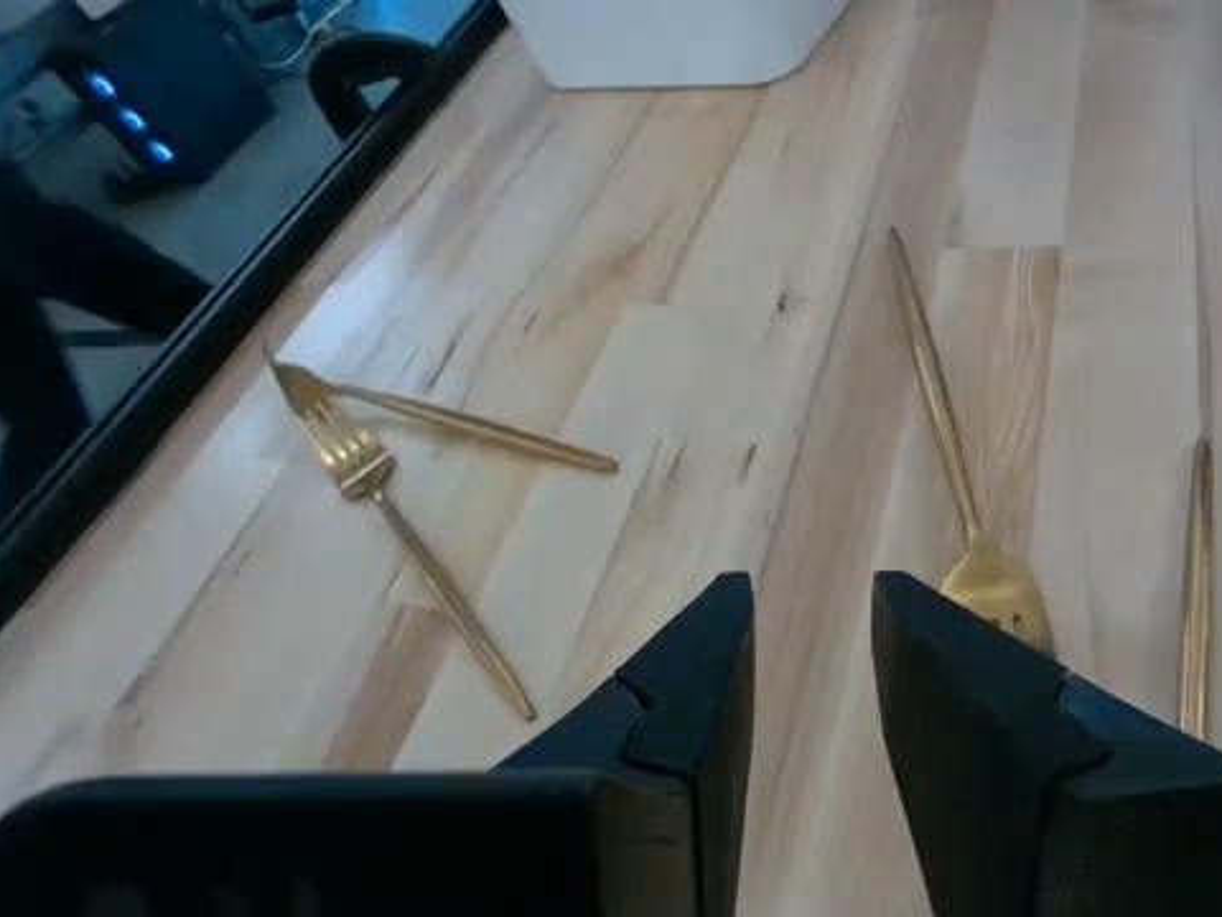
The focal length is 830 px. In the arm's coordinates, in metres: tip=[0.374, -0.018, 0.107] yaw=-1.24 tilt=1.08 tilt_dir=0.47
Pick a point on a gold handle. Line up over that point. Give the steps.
Gold handle: pixel (449, 594)
Where the gripper would land: (909, 859)
Gap right in the picture ≈ -0.145 m
Gap up in the picture ≈ 0.096 m
Picture right, in the arm's axes = (cos(yaw), sin(yaw)) = (cos(-1.24), sin(-1.24)) = (0.325, -0.946)
Picture up, in the arm's axes = (-sin(yaw), cos(yaw)) = (0.946, 0.325)
Move = gap right · picture right + gap up · picture up = -0.145 · (0.325, -0.946) + 0.096 · (0.946, 0.325) = (0.044, 0.168) m
Goal = tip + move = (0.374, -0.018) + (0.044, 0.168) = (0.418, 0.150) m
Length of the move = √(0.044² + 0.168²) = 0.174 m
Already lined up (within 0.02 m)? 0.174 ≥ 0.02, so no
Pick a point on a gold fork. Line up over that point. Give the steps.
Gold fork: pixel (357, 459)
Where the gripper would land: (909, 859)
Gap right in the picture ≈ -0.207 m
Gap up in the picture ≈ 0.171 m
Picture right, in the arm's axes = (cos(yaw), sin(yaw)) = (cos(-1.24), sin(-1.24)) = (0.325, -0.946)
Picture up, in the arm's axes = (-sin(yaw), cos(yaw)) = (0.946, 0.325)
Move = gap right · picture right + gap up · picture up = -0.207 · (0.325, -0.946) + 0.171 · (0.946, 0.325) = (0.094, 0.251) m
Goal = tip + move = (0.374, -0.018) + (0.094, 0.251) = (0.468, 0.233) m
Length of the move = √(0.094² + 0.251²) = 0.268 m
Already lined up (within 0.02 m)? 0.268 ≥ 0.02, so no
